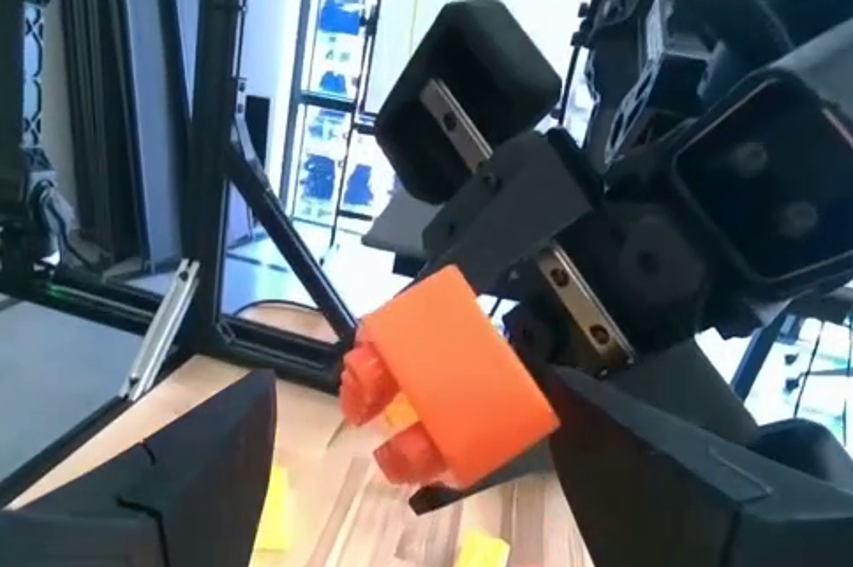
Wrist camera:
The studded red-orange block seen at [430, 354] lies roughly 1.3 cm from the fingertips.
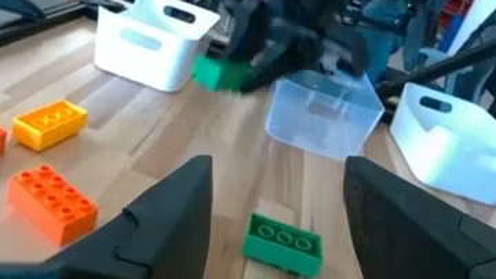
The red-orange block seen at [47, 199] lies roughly 26.1 cm from the fingertips.
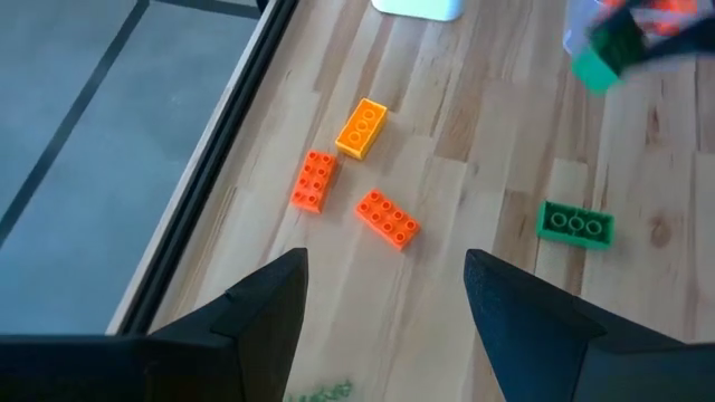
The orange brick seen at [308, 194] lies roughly 28.7 cm from the fingertips.
